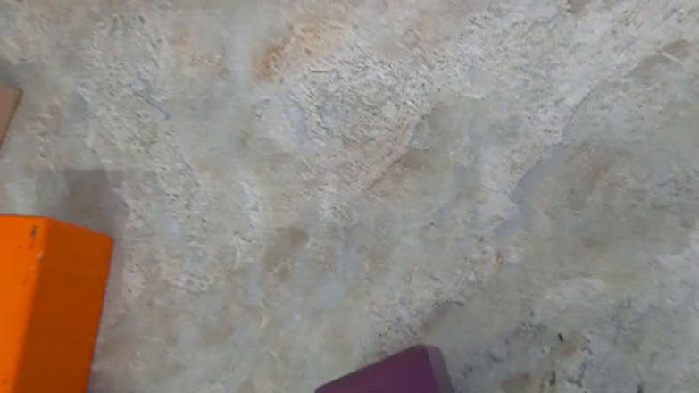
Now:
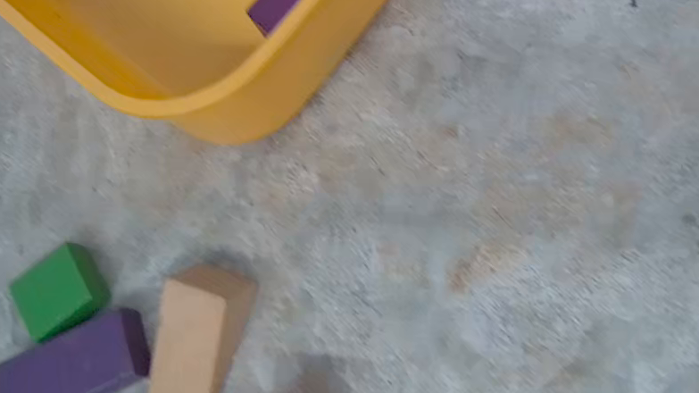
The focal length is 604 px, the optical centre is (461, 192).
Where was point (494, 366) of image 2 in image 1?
[304, 165]
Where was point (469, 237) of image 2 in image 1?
[279, 14]
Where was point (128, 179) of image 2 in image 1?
out of view
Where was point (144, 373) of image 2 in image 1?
out of view
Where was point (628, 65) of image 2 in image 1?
out of view
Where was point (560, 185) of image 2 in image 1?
out of view
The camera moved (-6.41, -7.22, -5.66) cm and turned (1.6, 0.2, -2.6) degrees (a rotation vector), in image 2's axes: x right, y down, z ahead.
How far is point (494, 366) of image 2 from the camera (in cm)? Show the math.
Match in image 1: (304, 165)
Lens distortion: small, but non-square pixels can throw off triangulation
Depth ≈ 25.1 cm
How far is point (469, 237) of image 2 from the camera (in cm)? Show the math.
Match in image 1: (279, 14)
Lens distortion: small, but non-square pixels can throw off triangulation
Depth ≈ 26.6 cm
